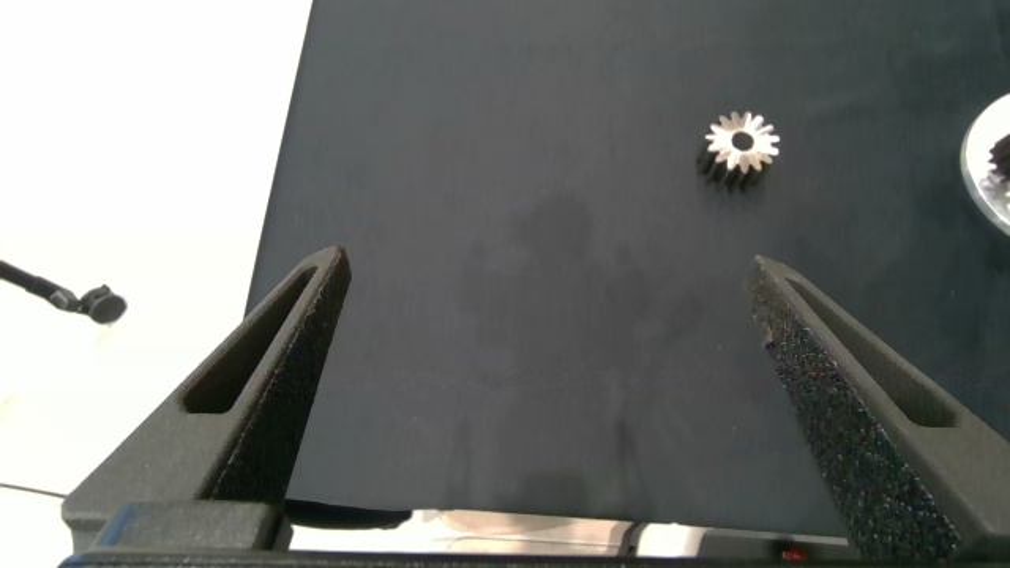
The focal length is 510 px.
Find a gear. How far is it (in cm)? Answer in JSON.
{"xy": [734, 160], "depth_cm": 36.3}
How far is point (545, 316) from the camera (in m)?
0.38
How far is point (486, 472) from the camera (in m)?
0.35
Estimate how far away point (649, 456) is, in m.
0.34
